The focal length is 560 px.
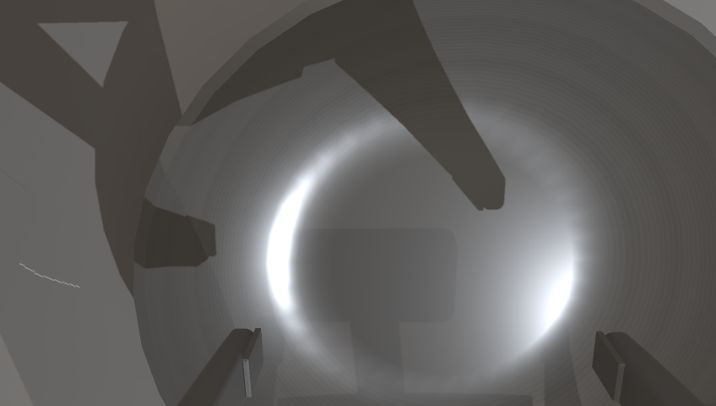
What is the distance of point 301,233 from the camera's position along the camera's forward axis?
173mm

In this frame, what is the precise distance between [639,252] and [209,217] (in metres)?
0.12

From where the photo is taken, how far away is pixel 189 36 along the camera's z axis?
161 millimetres

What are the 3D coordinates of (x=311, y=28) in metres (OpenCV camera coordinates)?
(-0.011, -0.040, 0.130)

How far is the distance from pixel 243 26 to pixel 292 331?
3.69 inches

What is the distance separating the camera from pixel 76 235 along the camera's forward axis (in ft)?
0.59

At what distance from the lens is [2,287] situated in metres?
0.19

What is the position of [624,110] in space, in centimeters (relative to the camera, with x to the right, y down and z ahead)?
(7.0, -2.4, 14.9)

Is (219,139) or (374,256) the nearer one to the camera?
(219,139)

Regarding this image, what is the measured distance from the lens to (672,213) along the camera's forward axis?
6.23 inches

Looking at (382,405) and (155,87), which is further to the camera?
(382,405)

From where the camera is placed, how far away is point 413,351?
0.604ft

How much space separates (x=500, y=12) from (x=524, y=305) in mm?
91

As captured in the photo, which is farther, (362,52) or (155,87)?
(155,87)

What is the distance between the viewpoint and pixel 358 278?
0.581 ft

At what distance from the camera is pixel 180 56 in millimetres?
163

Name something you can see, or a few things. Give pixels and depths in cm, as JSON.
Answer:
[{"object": "bowl", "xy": [440, 204], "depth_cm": 16.9}]

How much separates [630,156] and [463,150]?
45mm
